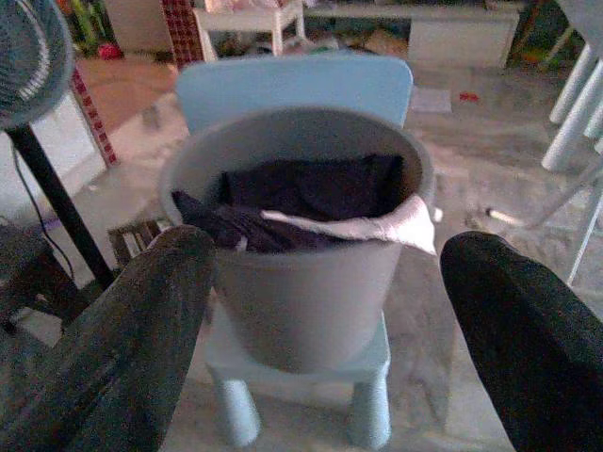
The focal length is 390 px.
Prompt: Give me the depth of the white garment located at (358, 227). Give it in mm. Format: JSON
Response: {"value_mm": 327}

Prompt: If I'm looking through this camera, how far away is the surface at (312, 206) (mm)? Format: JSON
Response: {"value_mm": 473}

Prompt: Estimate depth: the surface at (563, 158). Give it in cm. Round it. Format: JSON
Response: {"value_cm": 146}

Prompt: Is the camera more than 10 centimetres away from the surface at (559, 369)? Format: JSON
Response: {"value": false}

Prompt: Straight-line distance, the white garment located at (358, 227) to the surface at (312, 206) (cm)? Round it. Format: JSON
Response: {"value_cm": 15}

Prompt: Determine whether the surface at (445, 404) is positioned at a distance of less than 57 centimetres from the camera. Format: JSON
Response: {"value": false}

